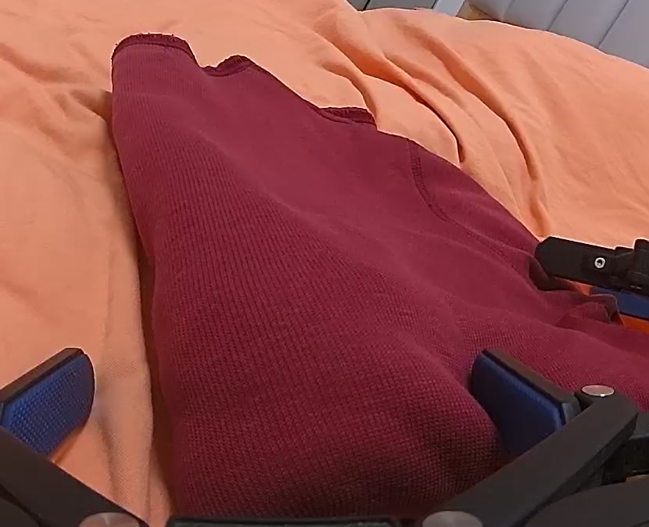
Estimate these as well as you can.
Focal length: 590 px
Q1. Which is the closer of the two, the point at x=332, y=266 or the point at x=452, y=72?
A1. The point at x=332, y=266

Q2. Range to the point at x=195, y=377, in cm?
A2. 12.9 centimetres

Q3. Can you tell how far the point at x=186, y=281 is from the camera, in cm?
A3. 14.4 centimetres

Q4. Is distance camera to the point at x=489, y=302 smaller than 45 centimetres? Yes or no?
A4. Yes

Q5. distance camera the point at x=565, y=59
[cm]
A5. 61.9 centimetres

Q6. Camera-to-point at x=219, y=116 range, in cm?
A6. 22.3 centimetres

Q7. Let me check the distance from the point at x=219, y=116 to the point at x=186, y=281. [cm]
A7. 10.1 centimetres

